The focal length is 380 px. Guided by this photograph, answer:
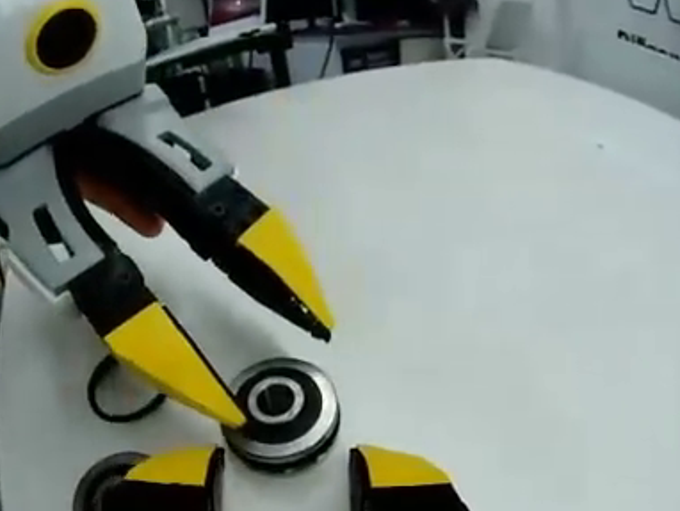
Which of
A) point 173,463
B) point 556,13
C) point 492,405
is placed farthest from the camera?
point 556,13

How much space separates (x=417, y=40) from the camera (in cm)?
203.1

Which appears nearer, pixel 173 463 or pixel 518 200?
pixel 173 463

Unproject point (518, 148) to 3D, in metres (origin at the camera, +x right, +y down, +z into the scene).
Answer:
(0.186, -0.108, 0.346)

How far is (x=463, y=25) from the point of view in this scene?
203.0 cm

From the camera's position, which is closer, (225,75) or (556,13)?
(556,13)

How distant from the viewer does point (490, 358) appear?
0.15 metres

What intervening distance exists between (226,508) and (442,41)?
100.91 inches

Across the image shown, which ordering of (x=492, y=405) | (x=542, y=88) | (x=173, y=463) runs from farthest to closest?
1. (x=542, y=88)
2. (x=492, y=405)
3. (x=173, y=463)

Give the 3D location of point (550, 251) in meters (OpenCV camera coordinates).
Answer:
(0.134, -0.003, 0.211)

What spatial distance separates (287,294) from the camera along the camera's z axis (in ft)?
0.43

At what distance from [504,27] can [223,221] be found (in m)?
2.40

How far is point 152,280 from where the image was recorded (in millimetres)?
207

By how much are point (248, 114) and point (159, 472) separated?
493 mm

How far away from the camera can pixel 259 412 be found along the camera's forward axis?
0.382 ft

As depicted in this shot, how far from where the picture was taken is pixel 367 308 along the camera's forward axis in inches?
7.20

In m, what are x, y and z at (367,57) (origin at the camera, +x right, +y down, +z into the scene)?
(0.191, -1.147, 1.983)

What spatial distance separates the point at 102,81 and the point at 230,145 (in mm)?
290

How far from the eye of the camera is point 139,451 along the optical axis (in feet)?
0.39

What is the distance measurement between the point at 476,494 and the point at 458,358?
2.42 inches

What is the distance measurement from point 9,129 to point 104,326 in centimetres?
7.4

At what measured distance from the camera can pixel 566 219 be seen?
0.24 meters

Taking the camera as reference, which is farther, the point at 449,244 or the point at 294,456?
the point at 449,244
